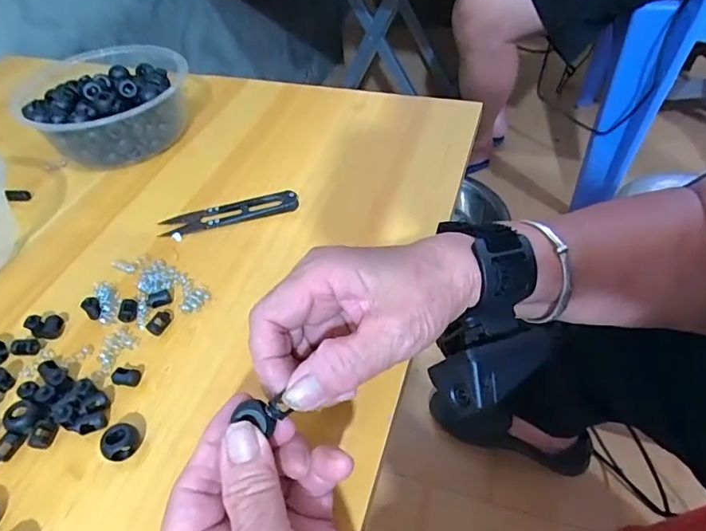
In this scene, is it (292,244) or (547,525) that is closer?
(292,244)

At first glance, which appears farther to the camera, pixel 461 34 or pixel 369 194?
pixel 461 34

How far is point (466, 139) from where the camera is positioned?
0.411 meters

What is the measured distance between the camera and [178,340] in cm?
29.7

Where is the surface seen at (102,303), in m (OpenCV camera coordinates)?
(-0.156, 0.023, 0.313)

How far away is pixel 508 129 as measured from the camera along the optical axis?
44.13 inches

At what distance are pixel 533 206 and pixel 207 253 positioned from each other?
827mm

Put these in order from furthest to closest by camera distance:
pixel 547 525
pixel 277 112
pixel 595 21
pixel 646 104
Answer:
pixel 646 104 > pixel 595 21 > pixel 547 525 > pixel 277 112

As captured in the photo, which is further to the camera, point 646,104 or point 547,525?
point 646,104

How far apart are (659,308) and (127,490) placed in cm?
30.1

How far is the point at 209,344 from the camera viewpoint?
0.965ft

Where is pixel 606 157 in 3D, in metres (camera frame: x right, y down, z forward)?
(0.451, -0.192, 0.864)

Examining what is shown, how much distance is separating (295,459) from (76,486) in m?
0.121

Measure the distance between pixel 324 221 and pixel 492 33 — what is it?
51.5 cm

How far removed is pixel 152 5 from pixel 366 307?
745 mm

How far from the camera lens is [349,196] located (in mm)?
374

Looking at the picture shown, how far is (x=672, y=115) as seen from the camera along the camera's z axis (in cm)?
105.4

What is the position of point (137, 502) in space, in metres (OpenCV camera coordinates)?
(-0.101, 0.111, 0.238)

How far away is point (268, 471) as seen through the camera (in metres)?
0.188

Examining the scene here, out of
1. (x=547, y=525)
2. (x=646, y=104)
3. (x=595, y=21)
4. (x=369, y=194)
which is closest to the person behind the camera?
(x=369, y=194)

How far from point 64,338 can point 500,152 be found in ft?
3.236

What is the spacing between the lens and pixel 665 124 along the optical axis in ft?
3.480

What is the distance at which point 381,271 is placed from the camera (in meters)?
0.215
